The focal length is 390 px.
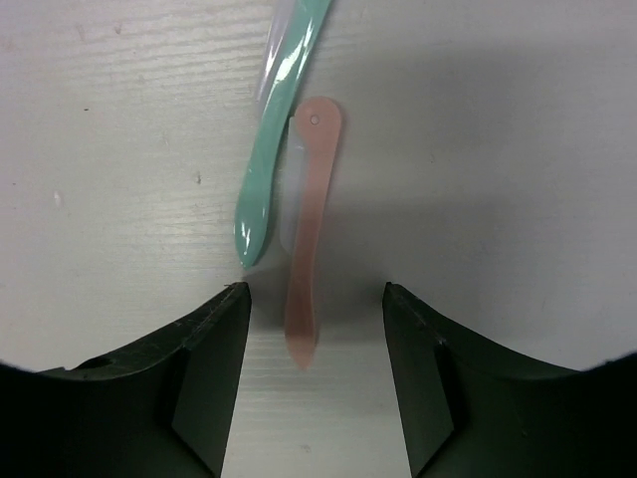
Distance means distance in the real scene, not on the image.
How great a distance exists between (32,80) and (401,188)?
0.419 feet

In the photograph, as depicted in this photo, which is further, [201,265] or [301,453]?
[301,453]

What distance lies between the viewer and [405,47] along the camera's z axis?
120 millimetres

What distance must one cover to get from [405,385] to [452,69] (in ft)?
0.318

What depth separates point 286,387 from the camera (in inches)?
6.61

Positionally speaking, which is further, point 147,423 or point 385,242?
point 385,242

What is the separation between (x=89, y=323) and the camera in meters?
0.160

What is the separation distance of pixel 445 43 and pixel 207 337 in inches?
4.31

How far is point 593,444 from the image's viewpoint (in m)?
0.040

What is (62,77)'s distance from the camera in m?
0.126

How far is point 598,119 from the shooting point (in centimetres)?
12.5

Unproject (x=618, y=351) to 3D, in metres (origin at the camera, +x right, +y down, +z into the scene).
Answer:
(0.122, 0.046, 0.156)

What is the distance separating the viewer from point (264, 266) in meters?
0.148

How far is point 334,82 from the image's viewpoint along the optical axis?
124 mm

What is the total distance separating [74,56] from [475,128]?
132 millimetres

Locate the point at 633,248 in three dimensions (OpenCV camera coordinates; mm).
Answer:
(115, 4, 140)

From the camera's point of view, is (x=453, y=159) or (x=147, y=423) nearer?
(x=147, y=423)
